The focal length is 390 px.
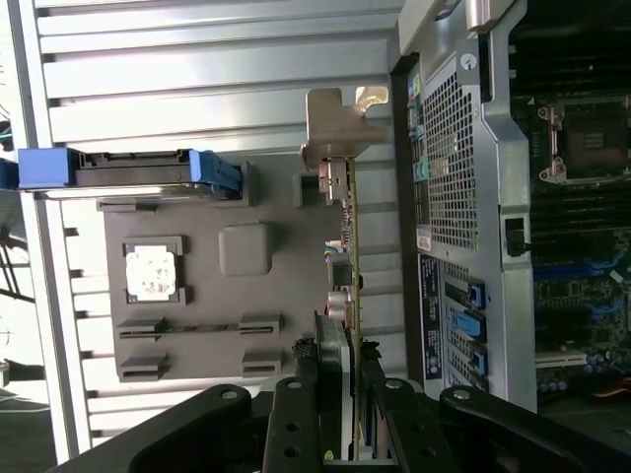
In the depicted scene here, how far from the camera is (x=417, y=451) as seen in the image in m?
0.075

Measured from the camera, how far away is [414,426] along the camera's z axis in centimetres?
8.5

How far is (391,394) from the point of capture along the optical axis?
10.1 centimetres

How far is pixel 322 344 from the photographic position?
141mm

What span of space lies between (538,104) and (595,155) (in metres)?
0.069

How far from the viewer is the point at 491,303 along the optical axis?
21.7cm

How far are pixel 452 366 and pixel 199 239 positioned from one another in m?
0.248

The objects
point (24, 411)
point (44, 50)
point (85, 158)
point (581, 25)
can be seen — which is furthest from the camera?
point (24, 411)

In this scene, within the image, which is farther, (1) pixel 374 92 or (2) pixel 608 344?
(2) pixel 608 344

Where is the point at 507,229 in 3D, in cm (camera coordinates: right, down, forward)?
(10.1, -0.6, 20.2)

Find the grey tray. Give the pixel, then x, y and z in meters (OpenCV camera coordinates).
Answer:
[217,325], at (-0.091, 0.079, 0.364)

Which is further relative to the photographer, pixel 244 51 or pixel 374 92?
pixel 244 51

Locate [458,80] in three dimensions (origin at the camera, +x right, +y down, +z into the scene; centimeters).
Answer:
(7.9, -8.8, 21.0)

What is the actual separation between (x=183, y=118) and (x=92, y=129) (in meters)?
0.087

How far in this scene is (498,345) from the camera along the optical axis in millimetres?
213

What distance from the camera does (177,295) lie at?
1.149 feet

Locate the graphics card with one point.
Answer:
[350, 228]

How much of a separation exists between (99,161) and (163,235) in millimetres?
156

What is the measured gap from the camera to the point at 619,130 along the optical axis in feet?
1.131
